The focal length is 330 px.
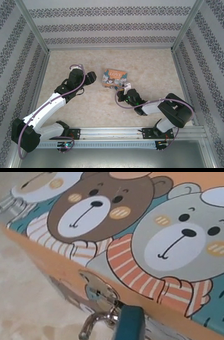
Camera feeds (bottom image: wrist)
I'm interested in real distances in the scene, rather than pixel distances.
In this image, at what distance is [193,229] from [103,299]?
50 mm

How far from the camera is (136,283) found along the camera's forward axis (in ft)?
0.36

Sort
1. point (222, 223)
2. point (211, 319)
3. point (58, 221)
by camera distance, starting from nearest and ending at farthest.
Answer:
point (211, 319) < point (222, 223) < point (58, 221)

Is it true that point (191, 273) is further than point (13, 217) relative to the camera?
No

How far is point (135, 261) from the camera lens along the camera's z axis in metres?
0.12

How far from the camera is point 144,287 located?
10.8 cm

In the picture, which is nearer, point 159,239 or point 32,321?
point 159,239

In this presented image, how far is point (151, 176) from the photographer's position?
0.480 ft

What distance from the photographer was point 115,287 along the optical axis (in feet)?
0.39

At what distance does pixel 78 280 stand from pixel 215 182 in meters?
0.07

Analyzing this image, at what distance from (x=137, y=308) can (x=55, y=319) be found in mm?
110

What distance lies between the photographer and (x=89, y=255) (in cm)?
12.7

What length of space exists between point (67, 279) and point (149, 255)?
0.06 meters

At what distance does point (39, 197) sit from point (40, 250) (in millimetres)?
33

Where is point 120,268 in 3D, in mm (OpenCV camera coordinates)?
(3, 5, 117)

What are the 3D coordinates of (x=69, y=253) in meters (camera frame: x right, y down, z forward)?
(-0.017, -0.001, 0.131)

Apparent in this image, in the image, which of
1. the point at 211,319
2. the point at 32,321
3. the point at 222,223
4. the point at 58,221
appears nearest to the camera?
the point at 211,319

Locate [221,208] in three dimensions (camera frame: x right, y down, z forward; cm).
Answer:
(3.9, -1.7, 11.9)

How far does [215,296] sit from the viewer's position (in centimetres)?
9.6

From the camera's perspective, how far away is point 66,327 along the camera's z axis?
0.664 ft

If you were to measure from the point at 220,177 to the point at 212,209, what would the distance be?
0.060 feet

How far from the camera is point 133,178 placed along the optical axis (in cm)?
15.0

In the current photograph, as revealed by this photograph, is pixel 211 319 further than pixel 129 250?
No
